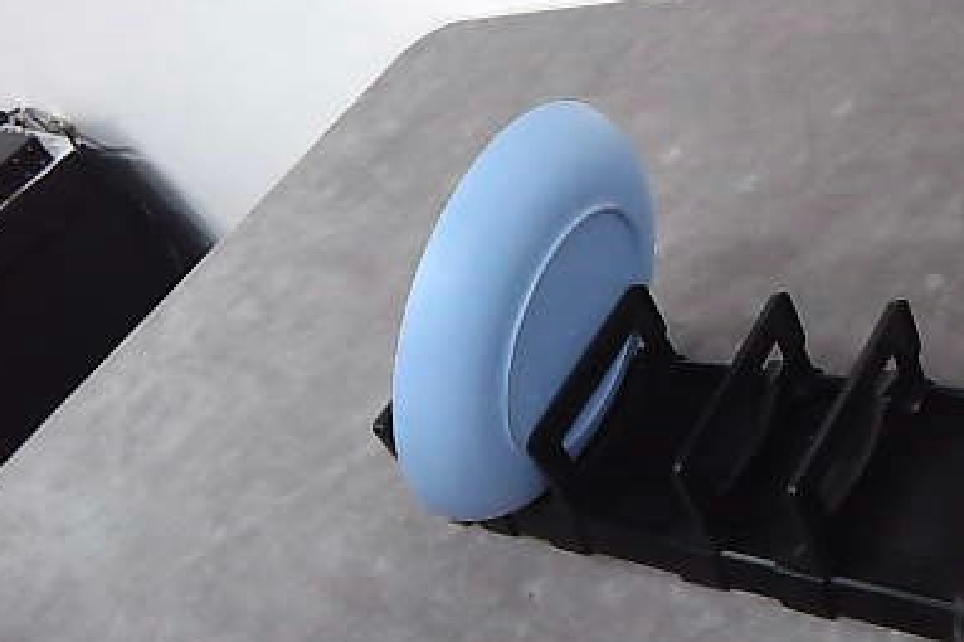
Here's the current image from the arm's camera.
how long the blue plate in real life
Tell me briefly.
Answer: Best guess, 18.3 centimetres.
